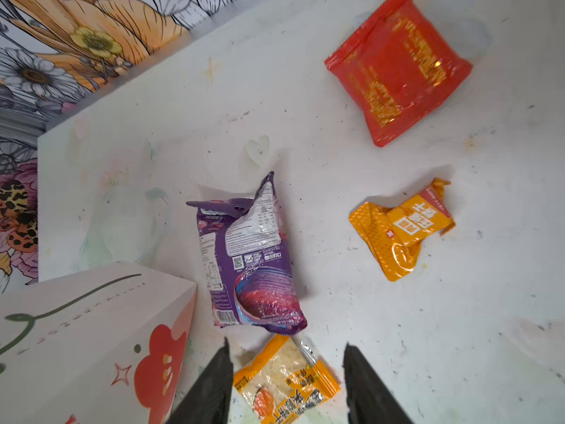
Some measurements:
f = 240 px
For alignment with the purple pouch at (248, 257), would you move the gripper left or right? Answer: For the purple pouch at (248, 257), it's left.
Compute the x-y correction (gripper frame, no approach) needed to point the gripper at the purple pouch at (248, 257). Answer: Shift 3.5 centimeters left and 4.4 centimeters down.
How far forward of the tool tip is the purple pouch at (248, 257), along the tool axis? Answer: 13.3 centimeters in the pointing direction.
